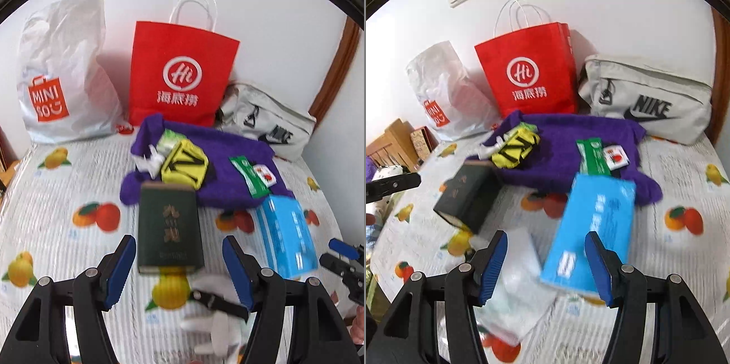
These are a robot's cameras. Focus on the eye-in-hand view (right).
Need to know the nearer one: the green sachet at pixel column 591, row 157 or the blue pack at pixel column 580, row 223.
Going with the blue pack.
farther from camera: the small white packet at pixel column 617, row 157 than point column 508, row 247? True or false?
true
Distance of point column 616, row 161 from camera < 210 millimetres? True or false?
false
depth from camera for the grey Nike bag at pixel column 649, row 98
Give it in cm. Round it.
Its depth is about 30 centimetres.
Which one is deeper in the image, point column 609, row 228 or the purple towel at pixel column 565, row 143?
The purple towel at pixel column 565, row 143 is further away.
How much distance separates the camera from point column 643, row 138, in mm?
Point column 643, row 138 sits about 359 millimetres away.
